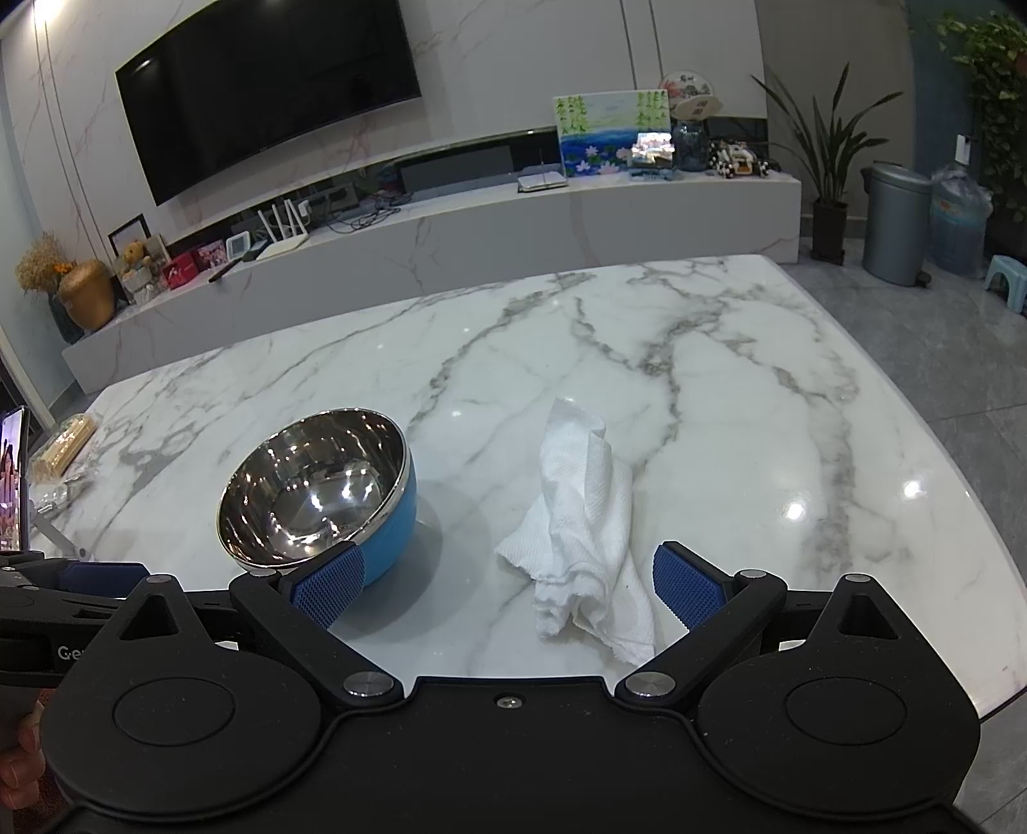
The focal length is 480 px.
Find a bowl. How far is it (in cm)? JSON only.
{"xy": [333, 479], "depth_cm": 29.4}
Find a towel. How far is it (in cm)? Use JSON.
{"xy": [569, 543], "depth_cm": 24.6}
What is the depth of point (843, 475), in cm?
26.6
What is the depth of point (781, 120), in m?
1.23
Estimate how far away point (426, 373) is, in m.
0.45
